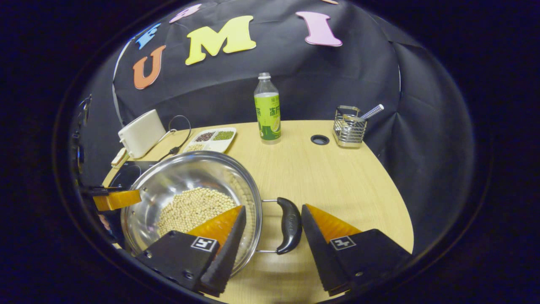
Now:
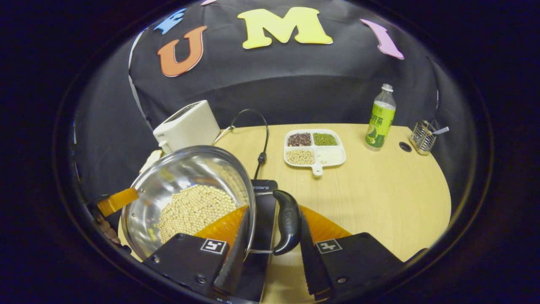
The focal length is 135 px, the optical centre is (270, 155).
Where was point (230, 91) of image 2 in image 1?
[176, 101]
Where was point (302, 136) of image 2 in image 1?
[209, 134]
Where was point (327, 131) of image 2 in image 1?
[231, 129]
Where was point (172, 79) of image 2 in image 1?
[140, 90]
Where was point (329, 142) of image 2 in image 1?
[225, 138]
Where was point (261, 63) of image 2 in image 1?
[197, 75]
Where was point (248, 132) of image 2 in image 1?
[182, 134]
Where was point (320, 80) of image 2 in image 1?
[243, 83]
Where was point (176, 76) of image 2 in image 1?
[142, 89]
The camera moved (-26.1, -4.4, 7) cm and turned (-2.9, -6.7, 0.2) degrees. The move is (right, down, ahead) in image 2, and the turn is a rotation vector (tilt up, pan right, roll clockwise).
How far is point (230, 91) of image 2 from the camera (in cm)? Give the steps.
Match in image 1: (176, 101)
Lens distortion: too large to triangulate
Depth ≈ 50.2 cm
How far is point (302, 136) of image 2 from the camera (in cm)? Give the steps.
Match in image 1: (209, 134)
Lens distortion: too large to triangulate
Depth ≈ 38.9 cm
